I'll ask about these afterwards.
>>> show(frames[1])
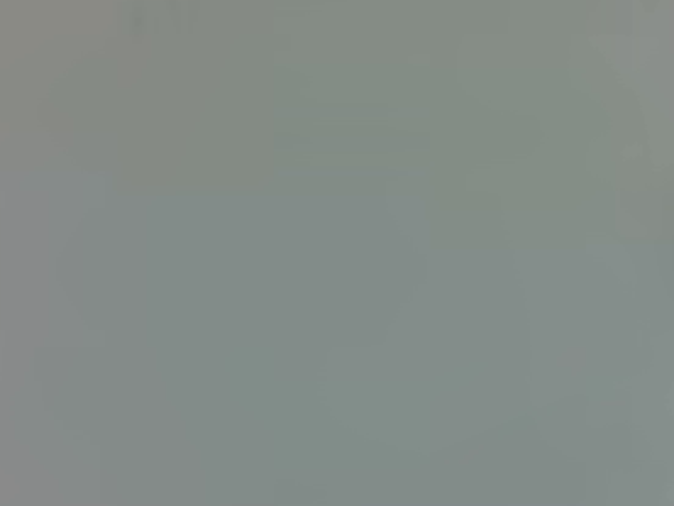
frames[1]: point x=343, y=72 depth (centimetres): 47.1
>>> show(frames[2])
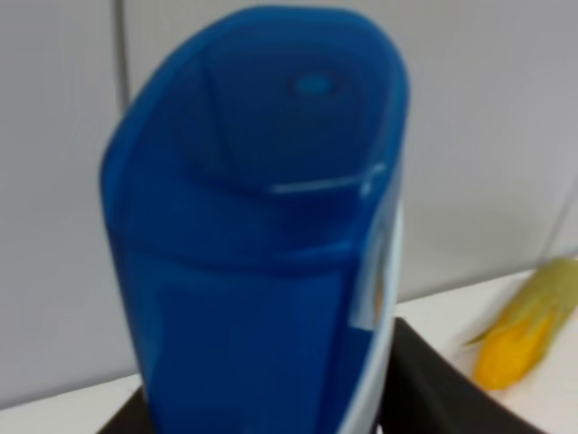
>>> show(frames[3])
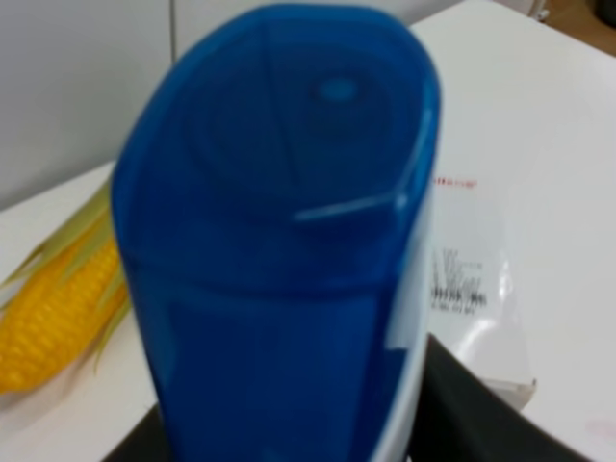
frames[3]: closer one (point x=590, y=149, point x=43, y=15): point x=43, y=15
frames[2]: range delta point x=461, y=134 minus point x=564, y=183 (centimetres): -10.5
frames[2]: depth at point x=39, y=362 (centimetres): 38.3
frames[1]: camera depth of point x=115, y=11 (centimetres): 49.0
